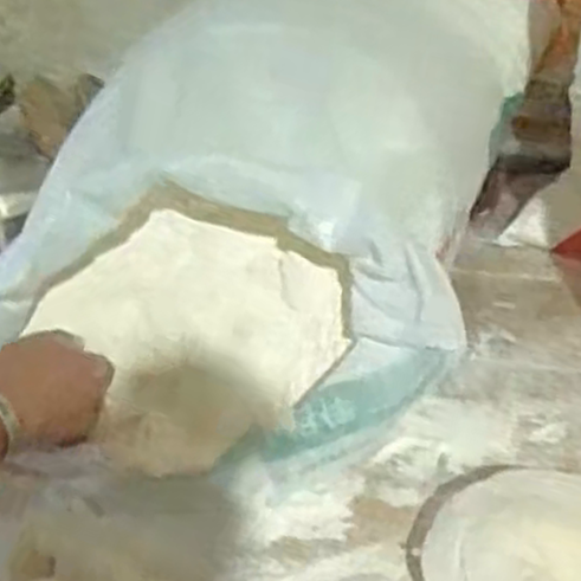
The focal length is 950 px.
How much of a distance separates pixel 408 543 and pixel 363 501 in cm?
4.5

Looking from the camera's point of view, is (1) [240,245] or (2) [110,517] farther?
(1) [240,245]

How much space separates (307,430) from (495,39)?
1.845 ft

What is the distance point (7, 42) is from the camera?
49.43 inches

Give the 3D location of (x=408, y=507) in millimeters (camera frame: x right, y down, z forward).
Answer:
(78, 144, 629)

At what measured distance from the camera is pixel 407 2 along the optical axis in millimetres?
964

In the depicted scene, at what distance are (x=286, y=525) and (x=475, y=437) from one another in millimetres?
159

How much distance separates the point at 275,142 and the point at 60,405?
0.250 m

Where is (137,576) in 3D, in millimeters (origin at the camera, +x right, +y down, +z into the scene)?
(-96, 179, 584)

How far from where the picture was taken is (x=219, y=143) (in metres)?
0.715

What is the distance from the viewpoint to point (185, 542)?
603 millimetres

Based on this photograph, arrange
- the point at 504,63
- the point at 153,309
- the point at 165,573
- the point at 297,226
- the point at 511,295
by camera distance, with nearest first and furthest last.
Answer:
the point at 165,573 → the point at 297,226 → the point at 153,309 → the point at 511,295 → the point at 504,63

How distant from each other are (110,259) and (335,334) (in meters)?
0.188

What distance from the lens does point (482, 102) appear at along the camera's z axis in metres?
0.942

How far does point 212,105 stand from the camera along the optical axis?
2.428ft

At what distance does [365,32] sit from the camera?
3.029 feet

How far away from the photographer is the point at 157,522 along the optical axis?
0.609m

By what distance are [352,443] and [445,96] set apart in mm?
429

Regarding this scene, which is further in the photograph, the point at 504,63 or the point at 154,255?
the point at 504,63

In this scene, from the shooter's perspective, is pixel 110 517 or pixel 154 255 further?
pixel 154 255

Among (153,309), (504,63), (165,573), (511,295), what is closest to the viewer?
(165,573)

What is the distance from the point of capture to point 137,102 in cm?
75.6

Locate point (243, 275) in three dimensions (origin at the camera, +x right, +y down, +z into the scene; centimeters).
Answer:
(-3.7, -1.2, 73.4)
